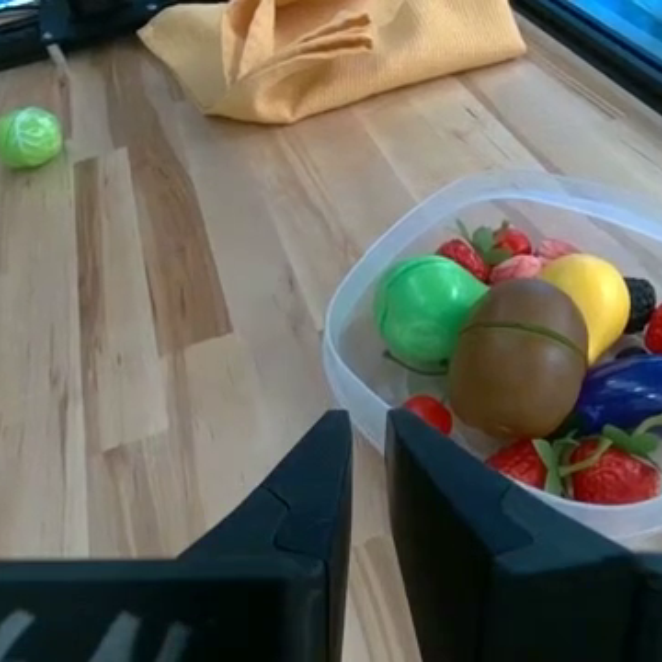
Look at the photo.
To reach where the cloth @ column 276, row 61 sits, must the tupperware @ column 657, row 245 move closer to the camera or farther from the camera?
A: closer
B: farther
B

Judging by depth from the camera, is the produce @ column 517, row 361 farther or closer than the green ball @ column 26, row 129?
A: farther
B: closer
B

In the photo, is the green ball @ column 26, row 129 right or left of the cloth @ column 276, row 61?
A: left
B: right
A

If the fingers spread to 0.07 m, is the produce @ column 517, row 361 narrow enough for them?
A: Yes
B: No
A

